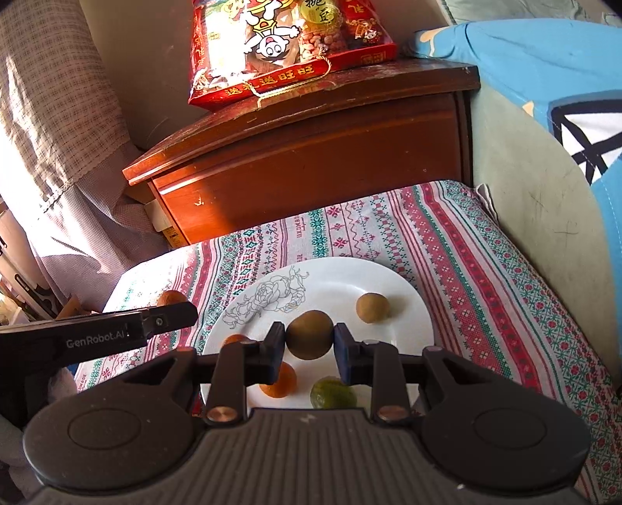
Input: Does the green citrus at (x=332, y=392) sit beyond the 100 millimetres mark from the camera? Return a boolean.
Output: true
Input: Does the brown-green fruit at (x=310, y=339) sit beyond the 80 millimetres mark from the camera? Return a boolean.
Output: true
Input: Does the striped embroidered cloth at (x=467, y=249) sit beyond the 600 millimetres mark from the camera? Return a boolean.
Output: false
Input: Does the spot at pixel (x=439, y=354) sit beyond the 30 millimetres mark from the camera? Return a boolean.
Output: true
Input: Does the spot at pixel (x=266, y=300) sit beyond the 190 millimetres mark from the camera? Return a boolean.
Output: true
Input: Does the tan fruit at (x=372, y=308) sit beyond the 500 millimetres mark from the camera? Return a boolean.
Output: false
